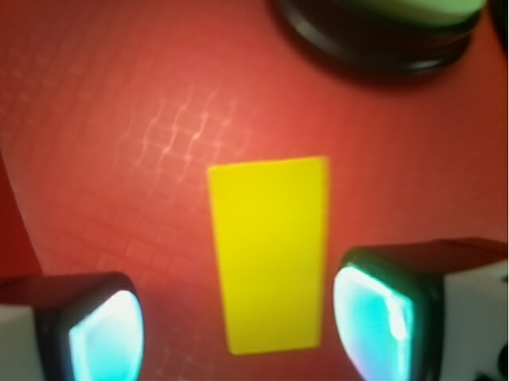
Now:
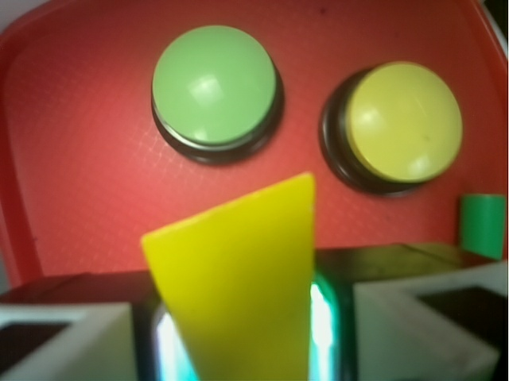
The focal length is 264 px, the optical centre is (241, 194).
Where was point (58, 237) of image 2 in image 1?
[108, 266]
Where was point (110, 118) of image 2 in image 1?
[184, 32]
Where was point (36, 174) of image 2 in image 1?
[50, 150]
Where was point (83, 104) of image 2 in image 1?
[129, 15]
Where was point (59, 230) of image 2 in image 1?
[108, 252]
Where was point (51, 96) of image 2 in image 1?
[67, 13]
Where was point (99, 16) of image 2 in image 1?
out of view
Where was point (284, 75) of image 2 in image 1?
out of view
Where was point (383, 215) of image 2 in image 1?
out of view
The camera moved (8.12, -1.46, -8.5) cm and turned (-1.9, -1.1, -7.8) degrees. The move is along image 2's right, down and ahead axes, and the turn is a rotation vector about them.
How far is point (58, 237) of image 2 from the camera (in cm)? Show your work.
Same point in image 1: (108, 266)
Lens distortion: too large to triangulate
Depth by eye ≈ 18.0 cm
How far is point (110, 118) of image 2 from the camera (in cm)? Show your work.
Same point in image 1: (184, 32)
Lens distortion: too large to triangulate
Depth by eye ≈ 18.2 cm
